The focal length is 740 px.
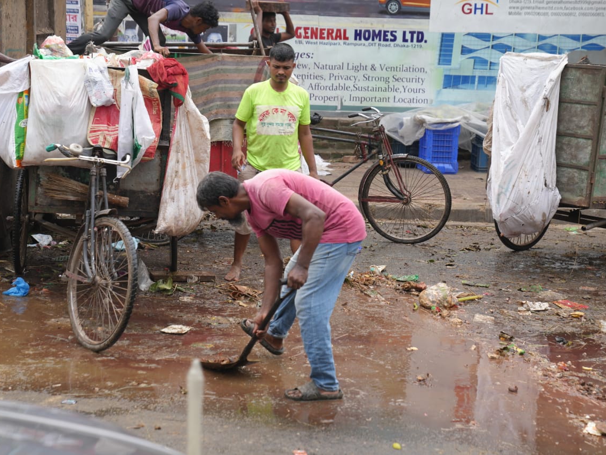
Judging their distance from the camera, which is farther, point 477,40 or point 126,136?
point 477,40

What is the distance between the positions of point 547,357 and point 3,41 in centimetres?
484

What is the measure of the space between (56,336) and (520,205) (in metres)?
4.00

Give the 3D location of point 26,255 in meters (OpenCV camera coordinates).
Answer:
(-2.38, 0.24, 6.39)

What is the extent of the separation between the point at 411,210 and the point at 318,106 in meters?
4.30

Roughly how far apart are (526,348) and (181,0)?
4607 millimetres

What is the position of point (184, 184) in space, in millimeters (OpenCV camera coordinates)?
(-858, -313, 5380)

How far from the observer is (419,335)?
492cm

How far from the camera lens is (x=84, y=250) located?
4613mm

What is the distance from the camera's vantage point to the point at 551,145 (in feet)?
21.3

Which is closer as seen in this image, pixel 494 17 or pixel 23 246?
pixel 23 246

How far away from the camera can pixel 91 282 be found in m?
4.55

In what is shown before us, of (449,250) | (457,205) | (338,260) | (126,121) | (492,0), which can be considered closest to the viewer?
(338,260)

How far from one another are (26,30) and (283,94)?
261 centimetres

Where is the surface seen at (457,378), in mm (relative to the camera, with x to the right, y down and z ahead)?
(874, 858, 4214)

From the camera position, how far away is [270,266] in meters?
3.82

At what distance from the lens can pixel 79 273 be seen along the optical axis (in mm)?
4745

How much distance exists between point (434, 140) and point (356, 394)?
7.34m

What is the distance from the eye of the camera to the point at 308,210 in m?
3.45

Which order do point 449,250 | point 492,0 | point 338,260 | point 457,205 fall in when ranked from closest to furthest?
point 338,260
point 449,250
point 457,205
point 492,0

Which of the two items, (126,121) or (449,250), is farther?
(449,250)

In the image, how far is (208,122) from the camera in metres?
6.16

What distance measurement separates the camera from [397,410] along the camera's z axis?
373cm
